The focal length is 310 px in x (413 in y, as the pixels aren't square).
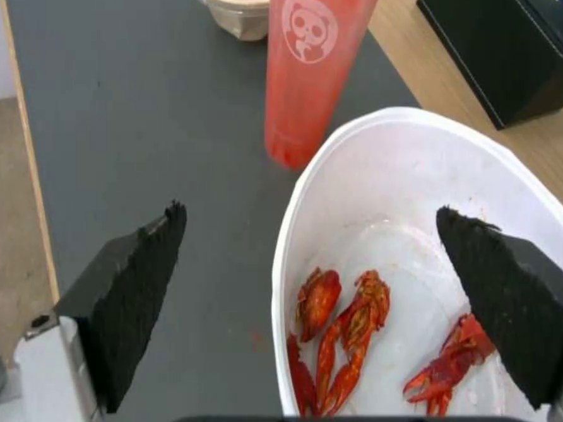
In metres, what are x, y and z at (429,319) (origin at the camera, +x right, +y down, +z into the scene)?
(0.132, 0.073, 0.268)

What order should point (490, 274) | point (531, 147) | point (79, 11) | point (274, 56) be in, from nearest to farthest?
1. point (490, 274)
2. point (274, 56)
3. point (79, 11)
4. point (531, 147)

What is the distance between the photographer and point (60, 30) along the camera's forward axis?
333 millimetres

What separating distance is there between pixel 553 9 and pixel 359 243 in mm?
310

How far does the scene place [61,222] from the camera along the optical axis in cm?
25.8

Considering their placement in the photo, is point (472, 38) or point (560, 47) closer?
point (560, 47)

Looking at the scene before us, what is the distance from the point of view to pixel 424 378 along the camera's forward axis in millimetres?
231

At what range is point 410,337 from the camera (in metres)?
0.259

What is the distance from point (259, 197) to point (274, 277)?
0.137 meters

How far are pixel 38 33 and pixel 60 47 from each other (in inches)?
1.05

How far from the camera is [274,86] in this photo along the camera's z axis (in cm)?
24.9

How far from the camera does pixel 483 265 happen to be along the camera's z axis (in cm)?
9.8

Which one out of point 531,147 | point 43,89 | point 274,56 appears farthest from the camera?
point 531,147

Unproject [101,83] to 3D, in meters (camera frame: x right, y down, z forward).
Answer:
(-0.184, -0.098, 0.317)

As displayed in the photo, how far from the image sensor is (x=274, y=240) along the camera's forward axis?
11.13 inches

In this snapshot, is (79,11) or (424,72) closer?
(79,11)

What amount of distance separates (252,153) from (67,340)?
259 mm

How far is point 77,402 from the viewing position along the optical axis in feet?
0.185

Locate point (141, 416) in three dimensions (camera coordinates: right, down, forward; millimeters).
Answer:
(-99, 109, 216)

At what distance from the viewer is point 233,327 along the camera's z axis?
248mm

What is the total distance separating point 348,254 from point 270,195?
0.281ft

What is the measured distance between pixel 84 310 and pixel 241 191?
0.228m

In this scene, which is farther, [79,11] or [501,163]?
[79,11]
